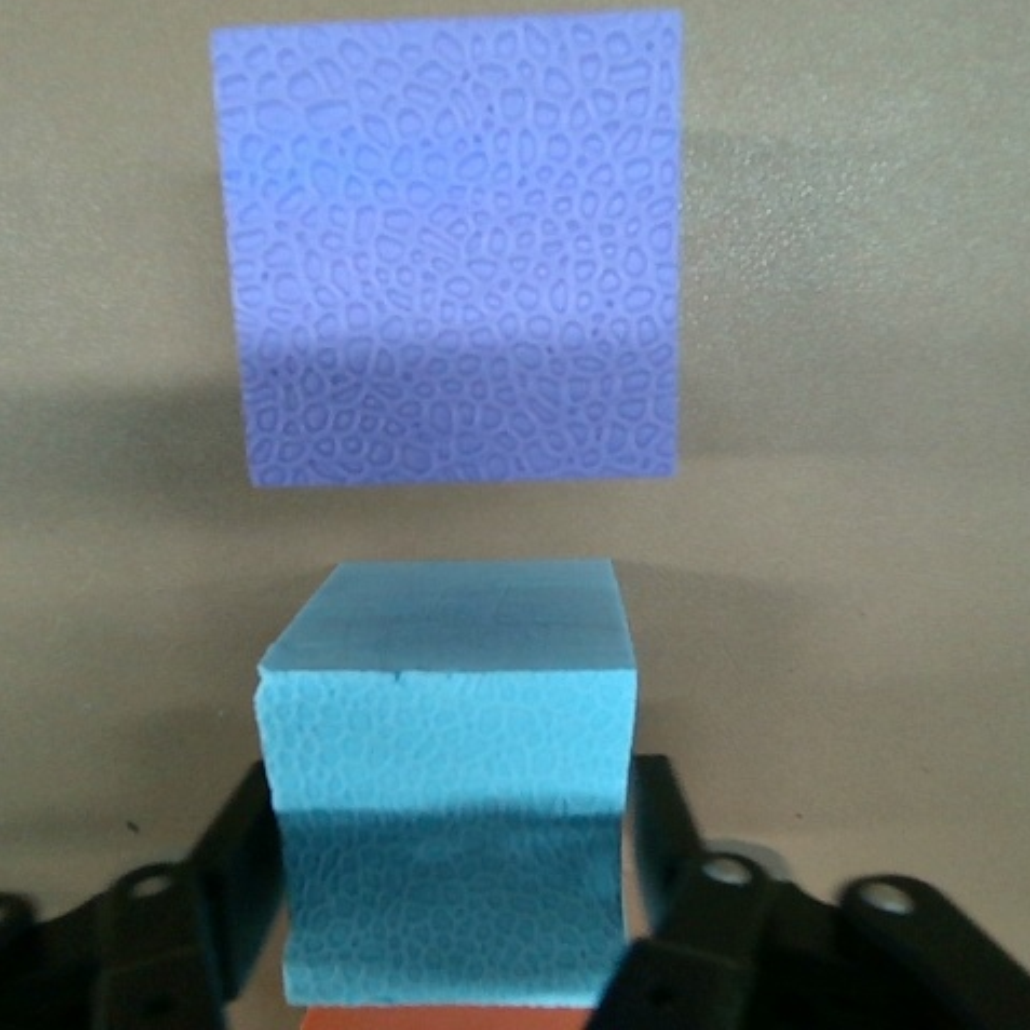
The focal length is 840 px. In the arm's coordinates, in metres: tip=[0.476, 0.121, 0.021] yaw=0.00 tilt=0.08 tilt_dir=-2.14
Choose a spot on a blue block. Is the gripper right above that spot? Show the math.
Blue block: at (448, 804)
Spot straight below the gripper: (466, 819)
Offset right in the image: about 0.001 m
Offset up in the image: about 0.022 m
Image right, in the arm's axes = (cos(yaw), sin(yaw)) = (cos(0.00), sin(0.00)) = (1.000, 0.000)
Image up, in the arm's axes = (-sin(yaw), cos(yaw)) = (0.000, 1.000)
Move = offset right * image right + offset up * image up = 0.001 * (1.000, 0.000) + 0.022 * (0.000, 1.000) = (0.001, 0.022) m
Target = tip + move = (0.476, 0.121) + (0.001, 0.022) = (0.477, 0.143) m
Length of the move = sqrt(0.001^2 + 0.022^2) = 0.022 m
Lined up (within 0.02 m)? 0.022 >= 0.02, so no
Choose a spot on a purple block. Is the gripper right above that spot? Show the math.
Purple block: at (452, 249)
Spot straight below the gripper: (466, 819)
Offset right in the image: about 0.005 m
Offset up in the image: about 0.102 m
Image right, in the arm's axes = (cos(yaw), sin(yaw)) = (cos(0.00), sin(0.00)) = (1.000, 0.000)
Image up, in the arm's axes = (-sin(yaw), cos(yaw)) = (0.000, 1.000)
Move = offset right * image right + offset up * image up = 0.005 * (1.000, 0.000) + 0.102 * (0.000, 1.000) = (0.005, 0.102) m
Target = tip + move = (0.476, 0.121) + (0.005, 0.102) = (0.481, 0.223) m
Length of the move = sqrt(0.005^2 + 0.102^2) = 0.102 m
Lined up (within 0.02 m)? 0.102 >= 0.02, so no
